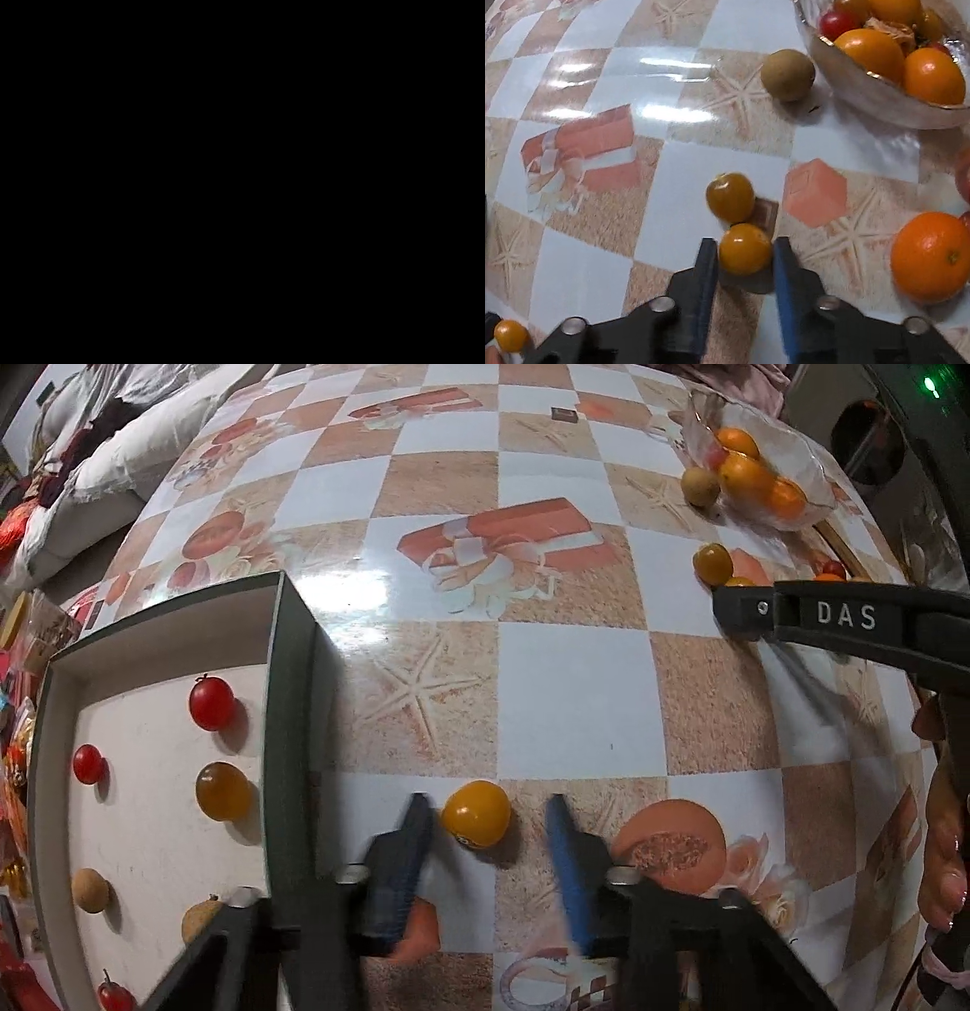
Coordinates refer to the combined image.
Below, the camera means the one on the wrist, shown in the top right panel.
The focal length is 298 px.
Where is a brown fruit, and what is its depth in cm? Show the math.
Position in the image: (788, 74)
Edges: (761, 65), (812, 86)
Size in the image = √((812 − 761)² + (86 − 65)²) = 55 px
Real size ≈ 2.6 cm
Depth = focal length × real size ÷ size in the image = 298 × 2.6 ÷ 55 = 14.1 cm
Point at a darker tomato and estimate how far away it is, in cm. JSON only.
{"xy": [730, 197], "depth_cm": 12.1}
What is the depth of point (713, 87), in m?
0.158
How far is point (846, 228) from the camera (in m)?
0.127
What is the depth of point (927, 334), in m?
0.061
